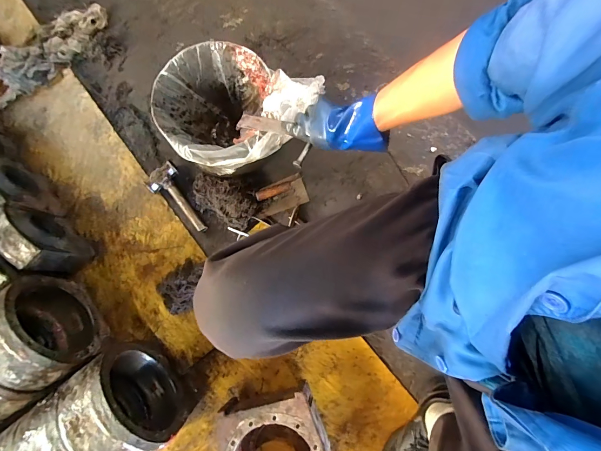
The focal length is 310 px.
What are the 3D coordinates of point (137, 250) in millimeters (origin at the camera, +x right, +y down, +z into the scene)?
(-432, 64, 844)

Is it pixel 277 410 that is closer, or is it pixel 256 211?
pixel 277 410

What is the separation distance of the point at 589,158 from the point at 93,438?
76.5 centimetres

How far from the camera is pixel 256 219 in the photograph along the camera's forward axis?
0.828 m

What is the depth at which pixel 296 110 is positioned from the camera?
68.7cm

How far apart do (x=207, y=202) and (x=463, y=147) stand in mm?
712

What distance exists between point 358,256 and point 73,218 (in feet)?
2.835

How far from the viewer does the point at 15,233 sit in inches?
27.29

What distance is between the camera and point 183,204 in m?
0.833

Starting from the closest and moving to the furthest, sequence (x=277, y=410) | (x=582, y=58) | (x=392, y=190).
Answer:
(x=582, y=58)
(x=277, y=410)
(x=392, y=190)

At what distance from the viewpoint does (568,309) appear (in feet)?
0.713

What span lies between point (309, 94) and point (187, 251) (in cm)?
50.3

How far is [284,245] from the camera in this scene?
34.7cm

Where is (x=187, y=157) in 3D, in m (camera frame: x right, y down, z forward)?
(-0.253, -0.155, 0.710)

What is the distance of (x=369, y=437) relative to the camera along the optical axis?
0.697 metres

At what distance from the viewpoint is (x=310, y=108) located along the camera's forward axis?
608mm

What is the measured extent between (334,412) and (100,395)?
0.477 metres

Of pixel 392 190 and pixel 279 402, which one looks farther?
pixel 392 190

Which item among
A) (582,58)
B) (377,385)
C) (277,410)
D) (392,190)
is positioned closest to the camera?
(582,58)

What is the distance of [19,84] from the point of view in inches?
37.35

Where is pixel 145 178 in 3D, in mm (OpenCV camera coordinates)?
(-430, -131, 881)

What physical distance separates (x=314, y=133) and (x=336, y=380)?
1.848ft

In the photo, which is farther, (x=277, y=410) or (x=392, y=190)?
(x=392, y=190)
